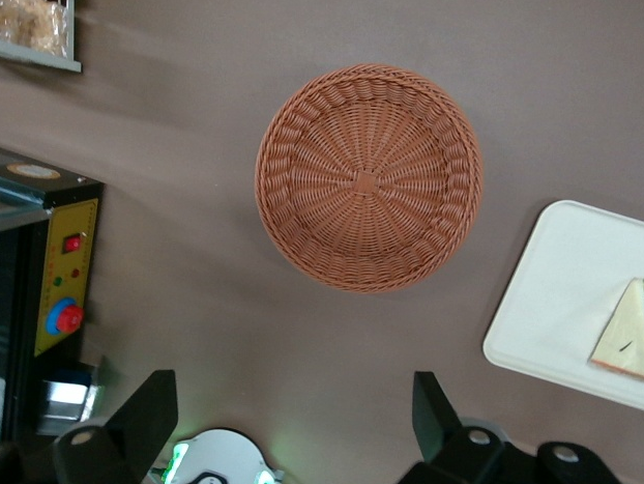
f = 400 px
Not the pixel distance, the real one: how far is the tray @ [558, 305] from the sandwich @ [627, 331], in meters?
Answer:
~0.108 m
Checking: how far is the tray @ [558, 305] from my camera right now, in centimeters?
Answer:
~58.2 cm
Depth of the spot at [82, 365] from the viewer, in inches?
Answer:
~27.6 in
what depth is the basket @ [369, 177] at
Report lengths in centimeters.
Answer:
~55.5 cm
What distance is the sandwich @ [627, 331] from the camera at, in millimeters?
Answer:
~578 mm
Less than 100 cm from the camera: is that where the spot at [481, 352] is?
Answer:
yes
